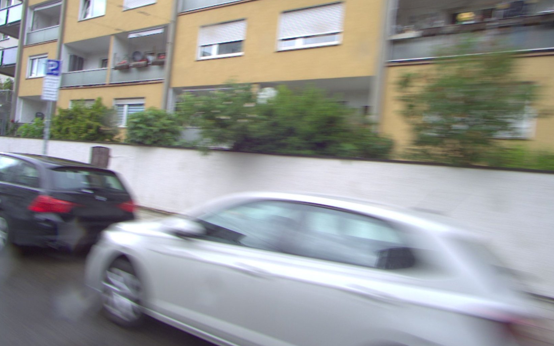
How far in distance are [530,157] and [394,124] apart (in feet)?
11.0

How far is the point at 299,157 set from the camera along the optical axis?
7683 mm

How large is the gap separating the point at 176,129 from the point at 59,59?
3.46 metres

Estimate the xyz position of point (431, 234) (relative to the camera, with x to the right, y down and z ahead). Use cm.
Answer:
(98, 38, 209)

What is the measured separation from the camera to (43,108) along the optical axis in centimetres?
2255

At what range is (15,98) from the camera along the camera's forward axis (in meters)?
21.3

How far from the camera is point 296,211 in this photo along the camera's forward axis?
2.49 m

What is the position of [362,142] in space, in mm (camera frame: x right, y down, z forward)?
(2307, -774, 8922)

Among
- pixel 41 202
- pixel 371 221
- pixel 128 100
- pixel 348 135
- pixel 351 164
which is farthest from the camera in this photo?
pixel 128 100

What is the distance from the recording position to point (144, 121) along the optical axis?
400 inches

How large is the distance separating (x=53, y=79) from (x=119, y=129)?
4318 millimetres

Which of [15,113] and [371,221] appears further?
[15,113]

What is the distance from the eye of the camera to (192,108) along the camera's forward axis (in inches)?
293

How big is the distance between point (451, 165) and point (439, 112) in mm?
1088

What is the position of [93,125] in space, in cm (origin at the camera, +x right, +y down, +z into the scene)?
(-680, -168, 1232)

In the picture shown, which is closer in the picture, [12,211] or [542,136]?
[12,211]

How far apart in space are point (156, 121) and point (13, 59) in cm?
1901

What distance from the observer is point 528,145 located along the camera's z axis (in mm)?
8127

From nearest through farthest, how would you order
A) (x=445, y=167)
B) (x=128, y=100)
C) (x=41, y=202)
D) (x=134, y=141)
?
(x=41, y=202), (x=445, y=167), (x=134, y=141), (x=128, y=100)

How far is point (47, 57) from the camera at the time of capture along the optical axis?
29.0 feet

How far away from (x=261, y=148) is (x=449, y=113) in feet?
14.0

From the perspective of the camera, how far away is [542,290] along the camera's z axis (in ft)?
17.5

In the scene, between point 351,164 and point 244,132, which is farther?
point 244,132
